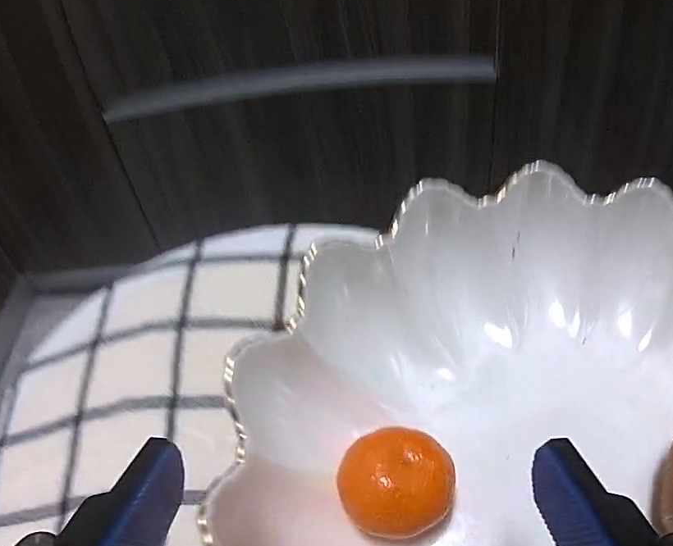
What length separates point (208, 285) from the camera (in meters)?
0.321

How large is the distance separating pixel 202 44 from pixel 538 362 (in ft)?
2.006

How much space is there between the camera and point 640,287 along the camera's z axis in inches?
9.35

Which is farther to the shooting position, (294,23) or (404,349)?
(294,23)

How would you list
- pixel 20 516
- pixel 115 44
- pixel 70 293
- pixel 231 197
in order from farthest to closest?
pixel 70 293, pixel 231 197, pixel 115 44, pixel 20 516

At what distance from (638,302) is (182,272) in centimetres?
28.4

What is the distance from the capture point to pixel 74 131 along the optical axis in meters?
0.728

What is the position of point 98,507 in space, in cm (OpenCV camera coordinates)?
(-4.4, 4.2, 7.8)

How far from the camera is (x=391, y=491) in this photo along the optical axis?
17.2cm

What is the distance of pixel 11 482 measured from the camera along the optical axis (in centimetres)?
23.2

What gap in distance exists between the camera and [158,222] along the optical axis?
0.869 meters

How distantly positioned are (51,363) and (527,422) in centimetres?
28.8

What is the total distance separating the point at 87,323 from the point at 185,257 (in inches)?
3.27

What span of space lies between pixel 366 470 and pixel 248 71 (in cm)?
62.3

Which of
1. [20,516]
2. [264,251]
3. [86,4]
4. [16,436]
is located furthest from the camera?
[86,4]

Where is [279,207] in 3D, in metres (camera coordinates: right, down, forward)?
(-0.096, -0.110, 0.840)

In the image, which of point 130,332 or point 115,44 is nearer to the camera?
point 130,332

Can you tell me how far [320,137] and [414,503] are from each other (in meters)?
0.640

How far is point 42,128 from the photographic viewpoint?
28.34 inches

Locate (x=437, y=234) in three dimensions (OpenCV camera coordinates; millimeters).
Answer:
(50, -19, 248)

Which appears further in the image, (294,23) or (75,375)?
(294,23)

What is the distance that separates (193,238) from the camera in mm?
896

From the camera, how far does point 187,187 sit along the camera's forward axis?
813mm
